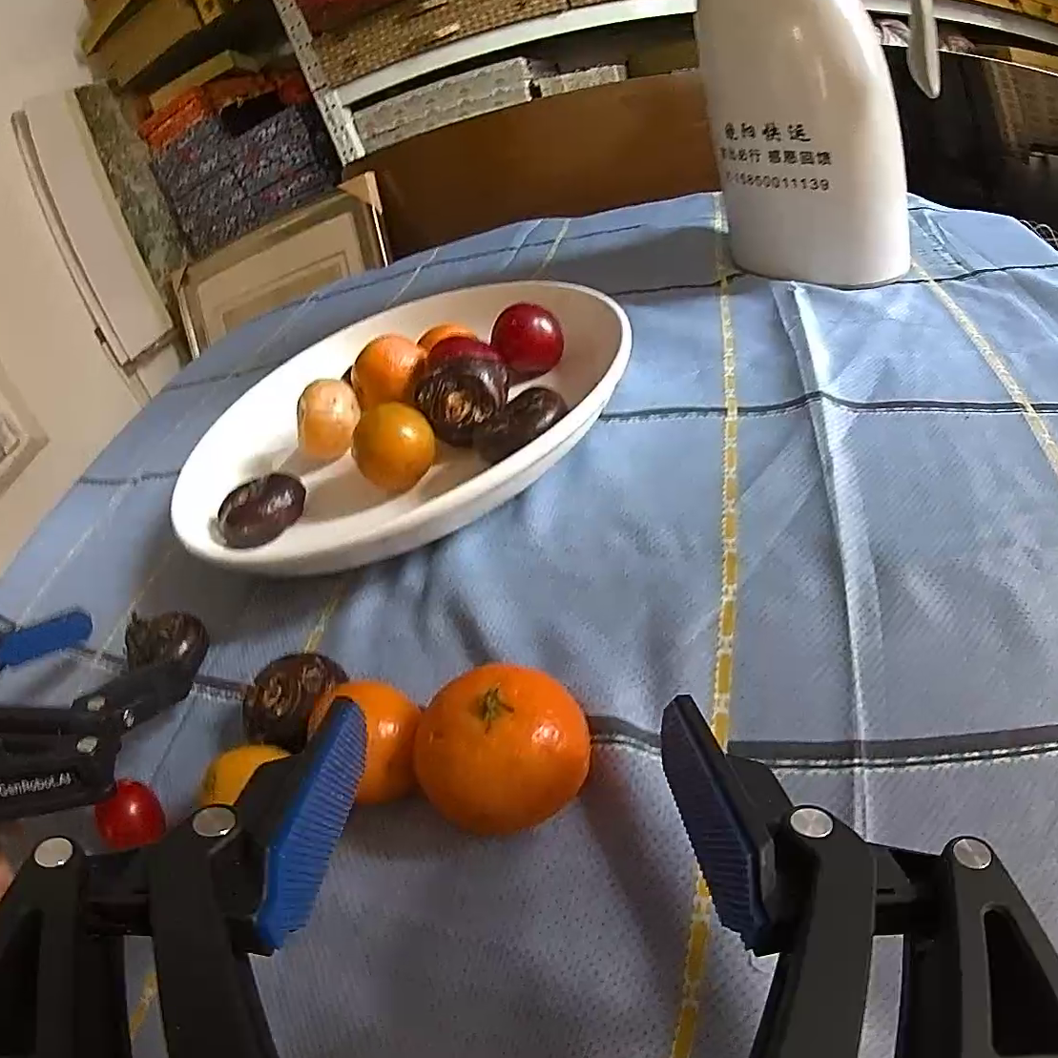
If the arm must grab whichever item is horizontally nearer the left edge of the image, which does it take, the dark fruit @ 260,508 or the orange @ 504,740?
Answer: The dark fruit.
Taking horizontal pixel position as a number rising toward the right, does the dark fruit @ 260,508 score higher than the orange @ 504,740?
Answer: No.
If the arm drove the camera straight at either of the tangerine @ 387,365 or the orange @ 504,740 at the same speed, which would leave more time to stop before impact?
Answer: The tangerine.
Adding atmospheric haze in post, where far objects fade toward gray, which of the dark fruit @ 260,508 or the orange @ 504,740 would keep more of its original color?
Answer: The orange.
